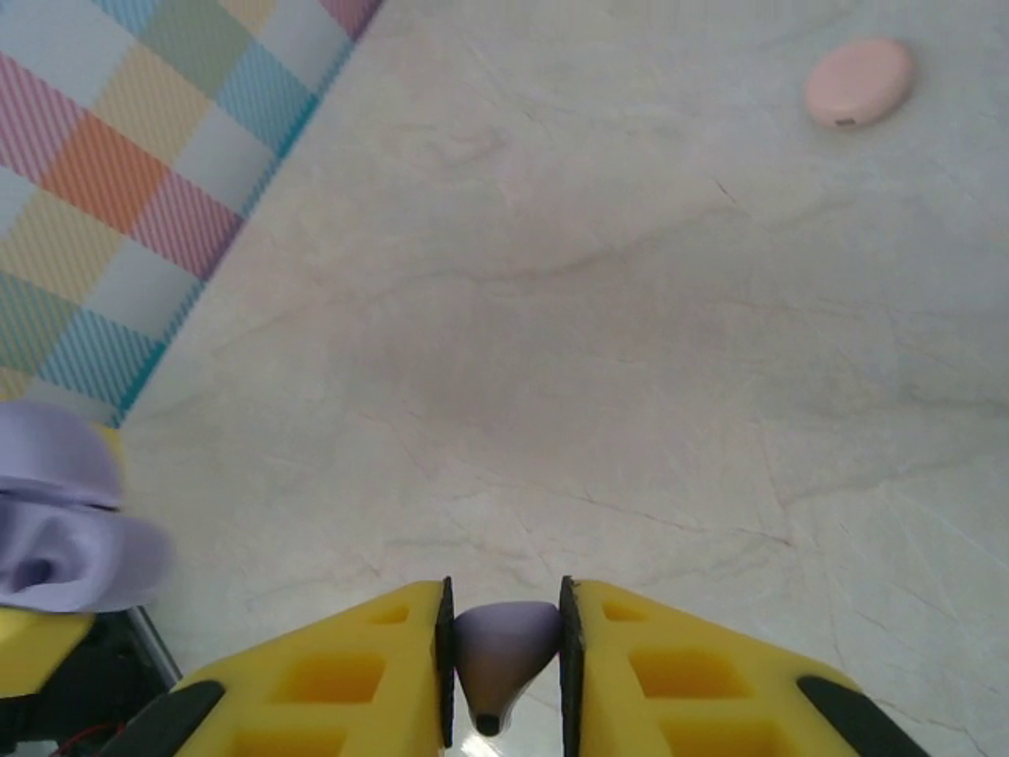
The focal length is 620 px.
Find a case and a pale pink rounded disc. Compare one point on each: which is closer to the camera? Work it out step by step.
Case: at (63, 530), depth ≈ 12.6 cm
Pale pink rounded disc: at (858, 84), depth ≈ 31.7 cm
Comparison: 12.6 < 31.7
Answer: case
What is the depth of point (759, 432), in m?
0.291
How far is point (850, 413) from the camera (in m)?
0.272
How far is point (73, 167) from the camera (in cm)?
60.6
